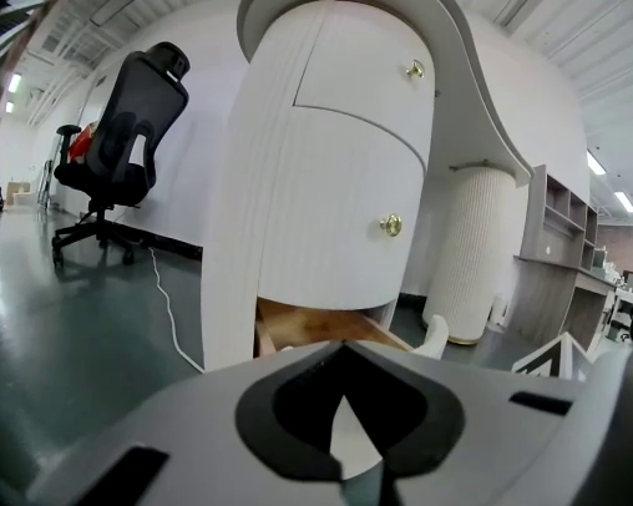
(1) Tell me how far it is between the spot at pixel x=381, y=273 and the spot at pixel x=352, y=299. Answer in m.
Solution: 0.052 m
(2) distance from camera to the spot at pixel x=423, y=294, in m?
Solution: 0.891 m
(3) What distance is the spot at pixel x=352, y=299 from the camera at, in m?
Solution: 0.218 m
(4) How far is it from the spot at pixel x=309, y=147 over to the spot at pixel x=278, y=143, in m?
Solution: 0.035 m
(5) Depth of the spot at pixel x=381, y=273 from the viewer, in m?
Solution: 0.228 m
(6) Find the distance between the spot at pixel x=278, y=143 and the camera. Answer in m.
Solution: 0.186 m
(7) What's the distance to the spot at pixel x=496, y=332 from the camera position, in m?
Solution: 0.667 m
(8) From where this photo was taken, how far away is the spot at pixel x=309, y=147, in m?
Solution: 0.182 m
